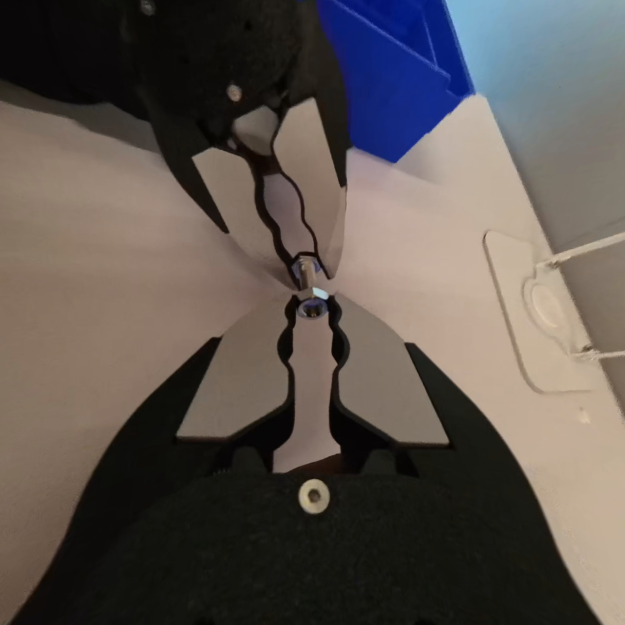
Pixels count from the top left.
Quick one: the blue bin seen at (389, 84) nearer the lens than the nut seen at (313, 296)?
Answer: no
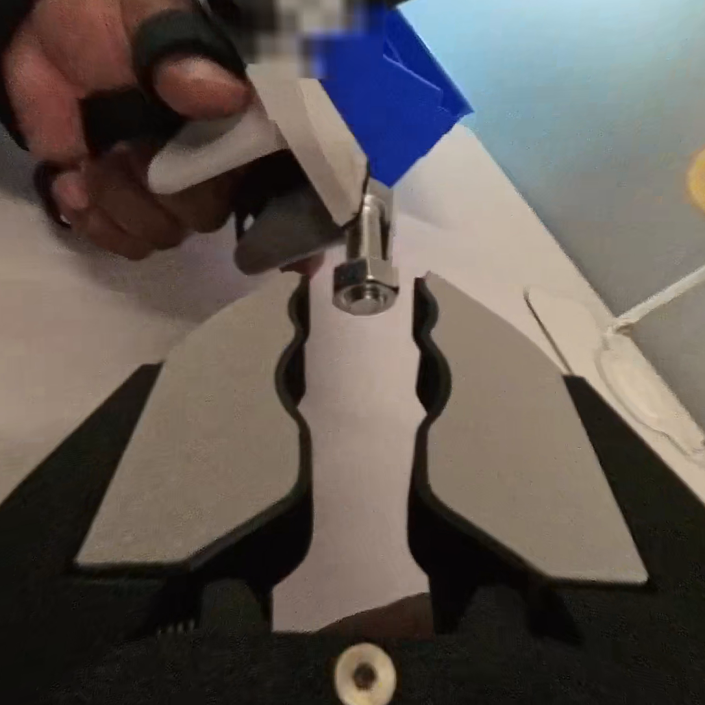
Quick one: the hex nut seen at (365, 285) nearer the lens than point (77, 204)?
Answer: yes
